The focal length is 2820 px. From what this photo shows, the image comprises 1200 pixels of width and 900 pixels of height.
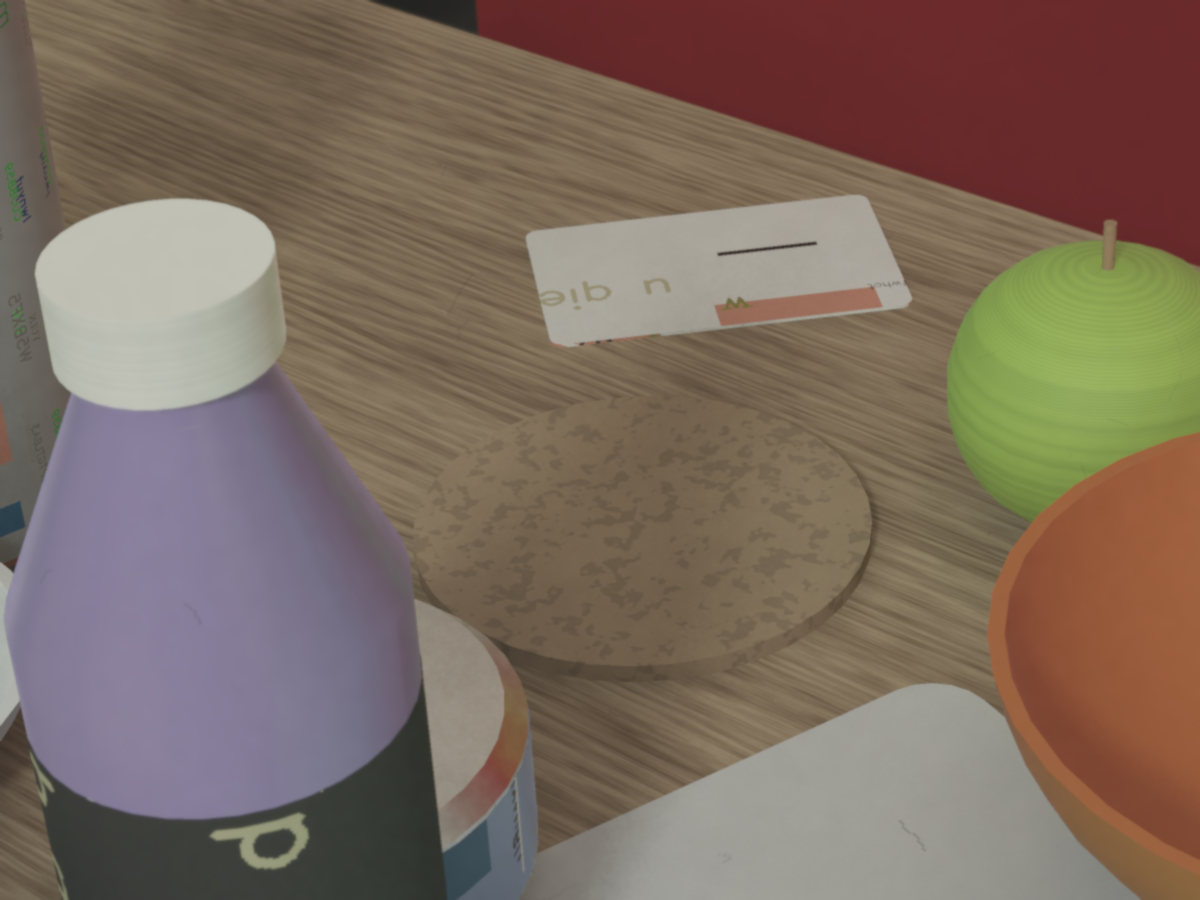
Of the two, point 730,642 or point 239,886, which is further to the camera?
point 730,642

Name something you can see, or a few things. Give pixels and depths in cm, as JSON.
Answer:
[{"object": "card", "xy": [714, 270], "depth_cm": 67.8}]

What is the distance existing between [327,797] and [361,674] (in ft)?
0.059

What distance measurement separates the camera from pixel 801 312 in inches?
25.98

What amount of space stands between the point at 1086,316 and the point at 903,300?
4.50 inches

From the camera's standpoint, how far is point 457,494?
60.0 cm

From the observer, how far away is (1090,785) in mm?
496

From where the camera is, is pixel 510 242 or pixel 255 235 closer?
pixel 255 235

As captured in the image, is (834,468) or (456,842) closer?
(456,842)

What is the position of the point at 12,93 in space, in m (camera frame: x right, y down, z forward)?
(-0.113, -0.069, 0.544)

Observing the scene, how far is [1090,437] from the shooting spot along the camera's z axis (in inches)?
21.56

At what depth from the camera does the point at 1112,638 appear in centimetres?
52.3

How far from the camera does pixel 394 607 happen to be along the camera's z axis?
375mm

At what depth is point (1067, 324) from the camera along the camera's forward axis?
0.551 meters

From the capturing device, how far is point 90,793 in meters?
0.373

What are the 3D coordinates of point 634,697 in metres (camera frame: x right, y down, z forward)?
(0.007, 0.048, 0.547)
